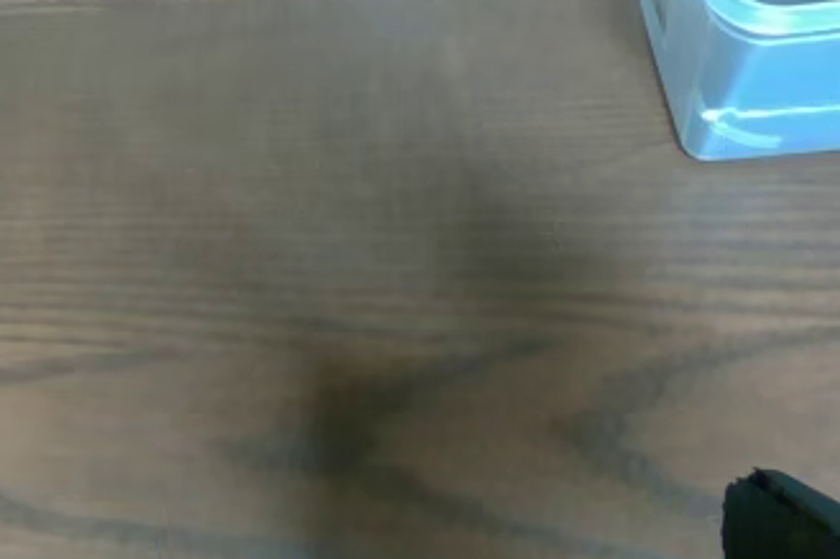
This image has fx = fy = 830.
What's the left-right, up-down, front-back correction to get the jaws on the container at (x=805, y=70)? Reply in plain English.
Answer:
14.7 cm right, 0.2 cm up and 17.6 cm forward in the hand's frame.
